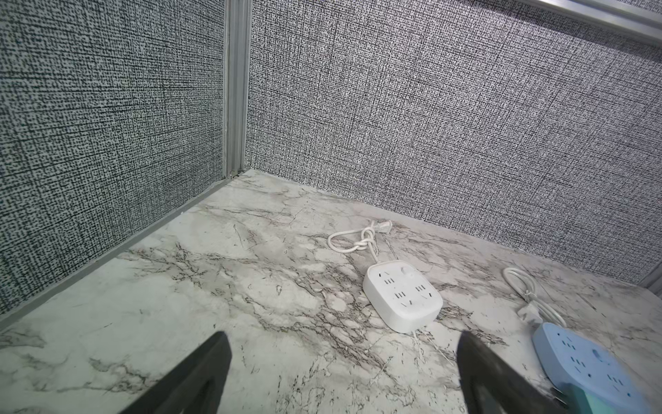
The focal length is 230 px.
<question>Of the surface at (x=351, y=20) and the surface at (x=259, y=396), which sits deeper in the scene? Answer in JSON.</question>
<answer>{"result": "surface at (x=351, y=20)"}</answer>
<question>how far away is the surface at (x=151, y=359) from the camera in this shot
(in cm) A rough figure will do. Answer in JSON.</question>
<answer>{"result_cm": 22}</answer>
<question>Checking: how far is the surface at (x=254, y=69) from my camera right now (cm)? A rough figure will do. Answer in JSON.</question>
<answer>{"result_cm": 56}</answer>
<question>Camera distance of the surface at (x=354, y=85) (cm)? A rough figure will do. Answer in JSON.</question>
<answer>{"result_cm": 55}</answer>
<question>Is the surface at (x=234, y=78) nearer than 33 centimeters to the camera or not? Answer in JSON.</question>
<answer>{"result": false}</answer>
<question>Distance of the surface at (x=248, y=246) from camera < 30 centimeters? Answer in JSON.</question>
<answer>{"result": false}</answer>
